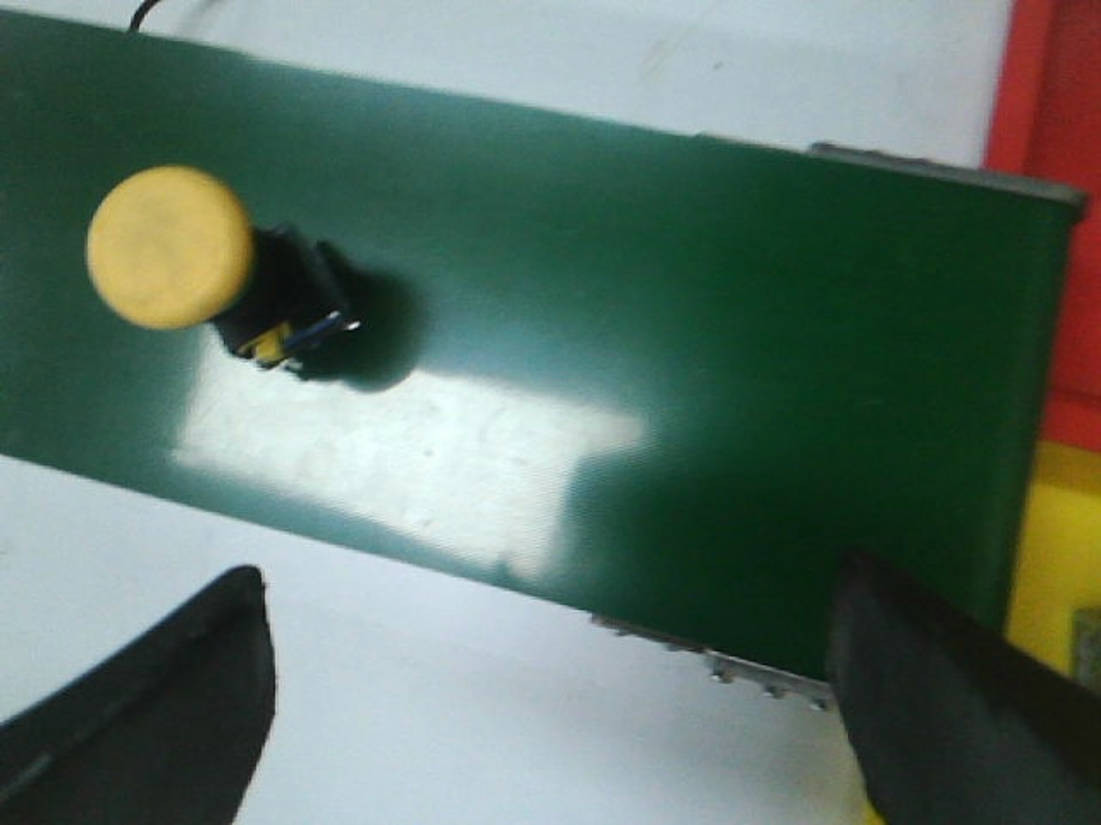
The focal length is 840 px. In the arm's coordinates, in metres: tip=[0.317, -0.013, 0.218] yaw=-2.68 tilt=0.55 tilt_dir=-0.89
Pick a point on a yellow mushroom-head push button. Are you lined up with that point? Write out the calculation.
Yellow mushroom-head push button: at (178, 256)
Where the gripper would land: (619, 583)
Error right in the picture ≈ -0.086 m
Error up in the picture ≈ 0.075 m
Picture right, in the arm's axes = (cos(yaw), sin(yaw)) = (cos(-2.68), sin(-2.68)) = (-0.895, -0.445)
Picture up, in the arm's axes = (-sin(yaw), cos(yaw)) = (0.445, -0.895)
Move = error right * picture right + error up * picture up = -0.086 * (-0.895, -0.445) + 0.075 * (0.445, -0.895) = (0.110, -0.029) m
New position = tip + move = (0.317, -0.013) + (0.110, -0.029) = (0.427, -0.042) m
Length of the move = sqrt(0.110^2 + (-0.029)^2) = 0.114 m
Lined up (within 0.02 m)? 0.114 >= 0.02, so no
